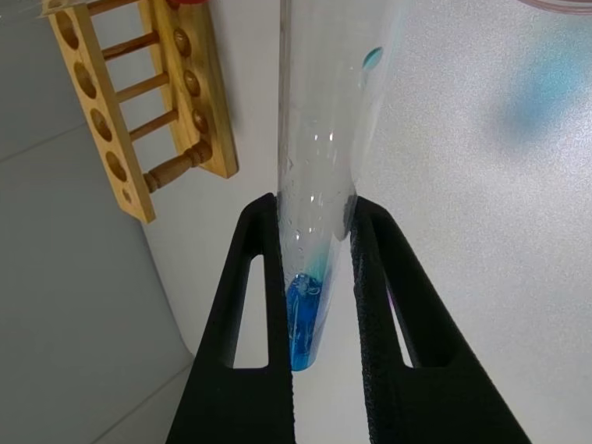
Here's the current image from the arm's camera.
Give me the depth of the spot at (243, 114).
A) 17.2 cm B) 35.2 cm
B
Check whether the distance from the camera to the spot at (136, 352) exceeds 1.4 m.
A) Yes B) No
B
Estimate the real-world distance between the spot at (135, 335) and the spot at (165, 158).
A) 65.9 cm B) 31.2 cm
B
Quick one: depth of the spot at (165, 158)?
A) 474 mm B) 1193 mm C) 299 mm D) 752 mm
A
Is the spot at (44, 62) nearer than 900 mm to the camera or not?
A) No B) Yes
B
